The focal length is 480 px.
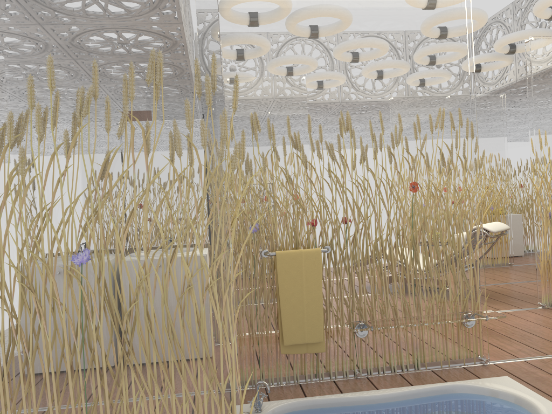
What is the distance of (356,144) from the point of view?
3.06 metres

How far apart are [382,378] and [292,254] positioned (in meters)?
1.00

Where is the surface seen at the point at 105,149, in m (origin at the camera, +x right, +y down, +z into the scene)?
(-0.59, -0.20, 1.66)

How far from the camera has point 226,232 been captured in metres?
1.72

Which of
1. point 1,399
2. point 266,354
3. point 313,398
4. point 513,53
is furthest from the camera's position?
point 513,53

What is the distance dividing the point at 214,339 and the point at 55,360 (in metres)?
0.55

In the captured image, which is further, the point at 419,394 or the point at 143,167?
the point at 419,394

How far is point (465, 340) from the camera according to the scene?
3157mm

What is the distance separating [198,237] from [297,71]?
167 centimetres

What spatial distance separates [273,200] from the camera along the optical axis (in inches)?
118

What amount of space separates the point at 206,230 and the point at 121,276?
34 cm

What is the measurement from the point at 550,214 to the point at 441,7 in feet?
8.31

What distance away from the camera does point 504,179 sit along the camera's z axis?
23.6ft

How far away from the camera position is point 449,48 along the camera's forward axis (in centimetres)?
314

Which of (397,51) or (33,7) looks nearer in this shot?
(33,7)

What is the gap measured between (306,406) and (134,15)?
2.23 meters

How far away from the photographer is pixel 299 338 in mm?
2932

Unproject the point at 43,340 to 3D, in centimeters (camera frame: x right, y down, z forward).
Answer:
(-80, 46, 164)

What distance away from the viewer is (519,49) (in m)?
6.41

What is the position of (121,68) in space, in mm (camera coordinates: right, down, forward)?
(-541, -484, 1668)

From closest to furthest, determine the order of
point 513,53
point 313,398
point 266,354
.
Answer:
point 313,398
point 266,354
point 513,53

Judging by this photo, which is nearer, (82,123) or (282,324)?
(82,123)

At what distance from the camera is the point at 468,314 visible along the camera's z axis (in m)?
3.01
